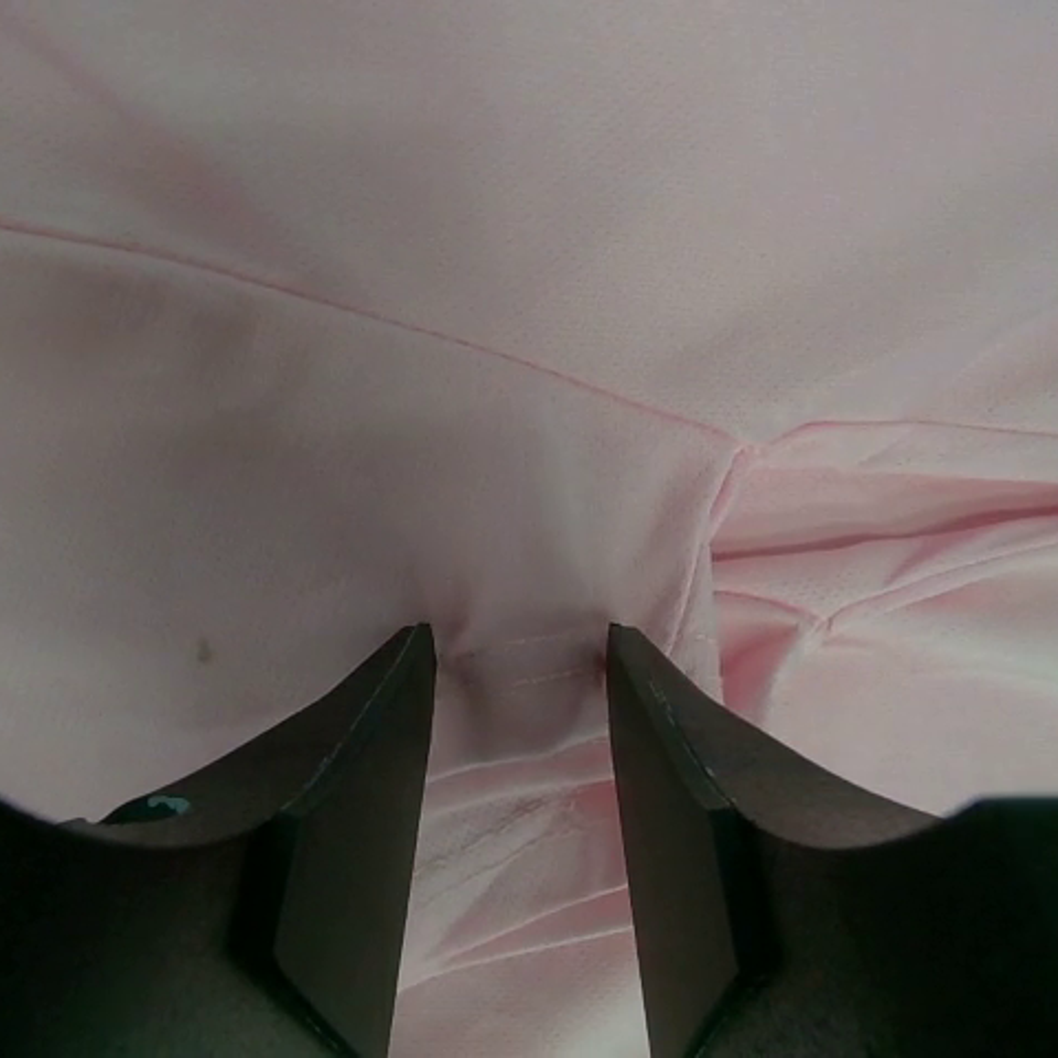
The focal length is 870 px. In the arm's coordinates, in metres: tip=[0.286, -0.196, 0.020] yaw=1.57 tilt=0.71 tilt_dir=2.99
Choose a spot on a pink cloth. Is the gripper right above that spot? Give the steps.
Pink cloth: at (774, 336)
Where the gripper would land: (514, 631)
Offset right in the picture ≈ 0.046 m
Offset up in the picture ≈ 0.052 m
Picture right, in the arm's axes = (cos(yaw), sin(yaw)) = (cos(1.57), sin(1.57)) = (0.001, 1.000)
Picture up, in the arm's axes = (-sin(yaw), cos(yaw)) = (-1.000, 0.001)
Move = offset right · picture right + offset up · picture up = 0.046 · (0.001, 1.000) + 0.052 · (-1.000, 0.001) = (-0.052, 0.046) m
New position = tip + move = (0.286, -0.196) + (-0.052, 0.046) = (0.234, -0.150) m
Distance to move = √((-0.052)² + 0.046²) = 0.069 m
Lined up (within 0.02 m)? 0.069 ≥ 0.02, so no
